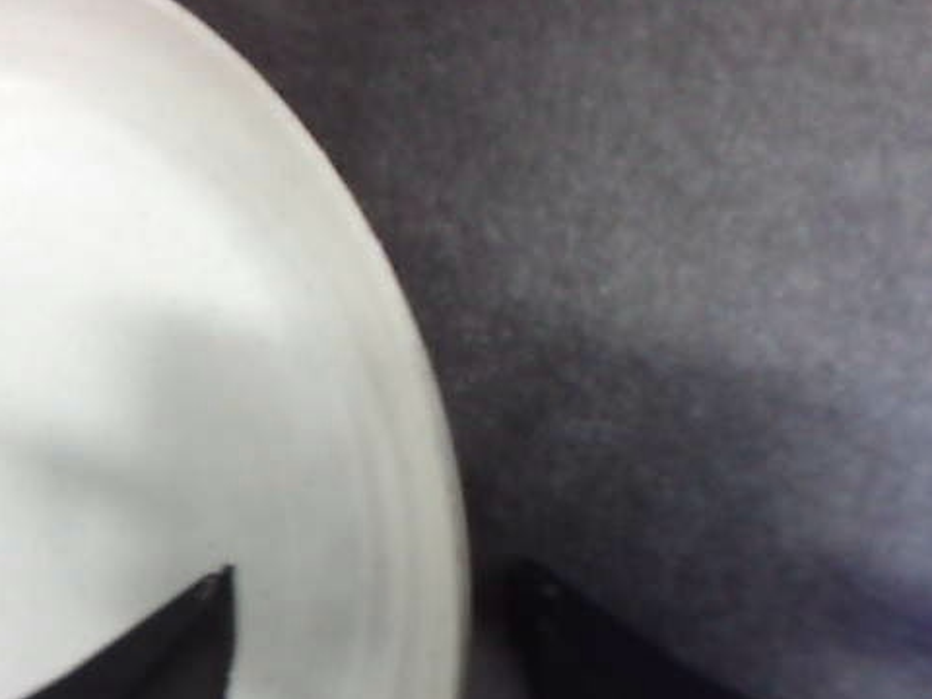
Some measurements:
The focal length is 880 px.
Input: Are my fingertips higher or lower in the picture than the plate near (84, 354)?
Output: Lower.
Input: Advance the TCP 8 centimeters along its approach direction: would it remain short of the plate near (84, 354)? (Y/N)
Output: N.
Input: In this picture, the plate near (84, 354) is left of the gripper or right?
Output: left
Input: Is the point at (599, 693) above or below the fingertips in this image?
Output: Below.
